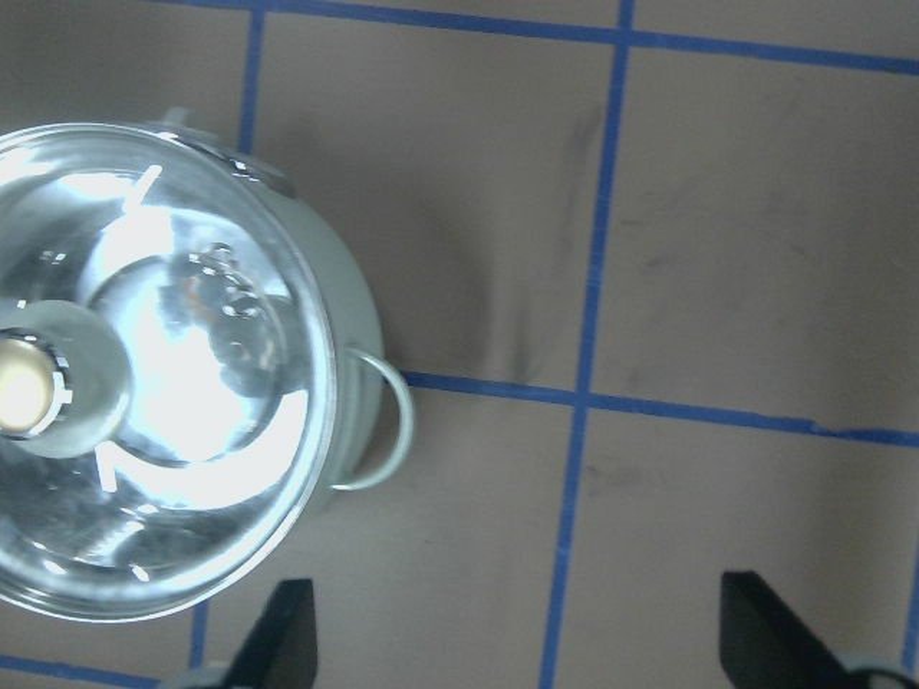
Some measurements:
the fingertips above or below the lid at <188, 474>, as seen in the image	Below
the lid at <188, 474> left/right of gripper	Left
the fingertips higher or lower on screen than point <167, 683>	Higher
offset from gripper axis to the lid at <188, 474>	17.2 cm left, 3.8 cm down
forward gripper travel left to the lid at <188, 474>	22.3 cm
